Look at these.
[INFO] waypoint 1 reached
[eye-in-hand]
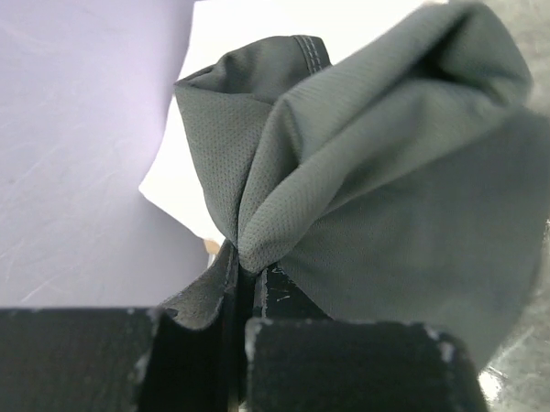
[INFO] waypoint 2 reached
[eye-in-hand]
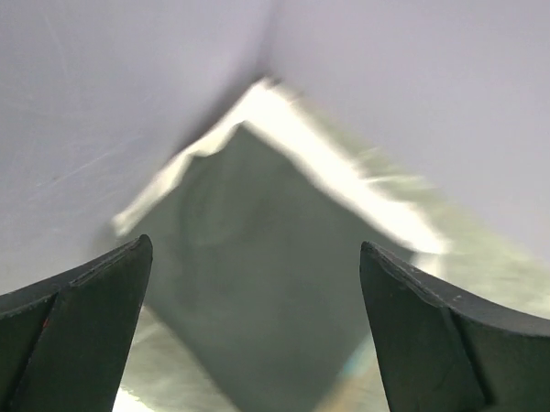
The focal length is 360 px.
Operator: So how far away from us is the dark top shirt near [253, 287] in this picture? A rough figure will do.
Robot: Maybe 32 cm.
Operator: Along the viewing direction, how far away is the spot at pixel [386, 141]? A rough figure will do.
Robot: It's roughly 45 cm from the lens.
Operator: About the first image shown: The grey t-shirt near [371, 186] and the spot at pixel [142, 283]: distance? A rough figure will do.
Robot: Straight line: 33 cm.
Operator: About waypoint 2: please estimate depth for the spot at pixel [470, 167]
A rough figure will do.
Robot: 40 cm or so.
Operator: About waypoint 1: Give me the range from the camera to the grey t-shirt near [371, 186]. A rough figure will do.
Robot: The camera is 15 cm from the grey t-shirt near [371, 186].
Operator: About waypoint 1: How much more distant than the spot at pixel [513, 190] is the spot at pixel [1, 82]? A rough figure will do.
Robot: Close to 6 cm.
